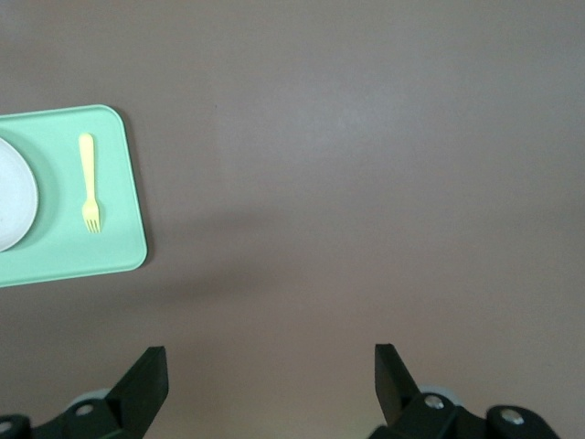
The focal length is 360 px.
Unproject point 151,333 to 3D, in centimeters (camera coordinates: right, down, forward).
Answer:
(-25.0, 19.5, 61.2)

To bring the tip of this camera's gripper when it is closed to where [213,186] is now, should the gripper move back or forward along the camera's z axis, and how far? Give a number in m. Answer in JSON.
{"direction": "forward", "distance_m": 0.413}

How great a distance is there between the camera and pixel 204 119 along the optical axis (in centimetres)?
55.9

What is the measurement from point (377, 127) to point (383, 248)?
0.202 m

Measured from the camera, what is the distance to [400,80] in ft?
1.845

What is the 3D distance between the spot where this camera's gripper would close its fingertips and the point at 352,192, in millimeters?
450

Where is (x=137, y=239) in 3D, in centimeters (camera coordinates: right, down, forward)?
(-25.9, 3.0, 58.1)

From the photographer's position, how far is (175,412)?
638 mm

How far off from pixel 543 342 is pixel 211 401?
2.030 feet

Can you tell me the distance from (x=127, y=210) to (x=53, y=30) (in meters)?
0.289

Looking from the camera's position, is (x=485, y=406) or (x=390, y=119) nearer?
(x=390, y=119)

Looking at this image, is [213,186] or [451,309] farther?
[451,309]

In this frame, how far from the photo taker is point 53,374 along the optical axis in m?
0.616

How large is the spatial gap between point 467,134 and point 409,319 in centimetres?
33.2

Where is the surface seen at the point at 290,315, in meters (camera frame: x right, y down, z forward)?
(-0.008, 0.164, 0.618)

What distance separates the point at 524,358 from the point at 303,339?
0.413m

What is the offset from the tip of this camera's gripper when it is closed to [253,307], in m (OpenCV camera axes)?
(-0.060, 0.090, 0.449)

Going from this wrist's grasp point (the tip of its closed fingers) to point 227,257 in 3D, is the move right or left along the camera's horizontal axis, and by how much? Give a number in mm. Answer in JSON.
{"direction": "left", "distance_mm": 103}

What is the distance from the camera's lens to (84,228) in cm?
57.4

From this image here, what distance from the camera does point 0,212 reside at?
1.842ft

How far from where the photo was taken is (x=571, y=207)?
607mm

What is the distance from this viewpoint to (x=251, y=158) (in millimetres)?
572

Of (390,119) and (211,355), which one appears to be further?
(211,355)

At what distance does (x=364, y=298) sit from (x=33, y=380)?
598 mm

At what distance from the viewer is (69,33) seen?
1.739 feet
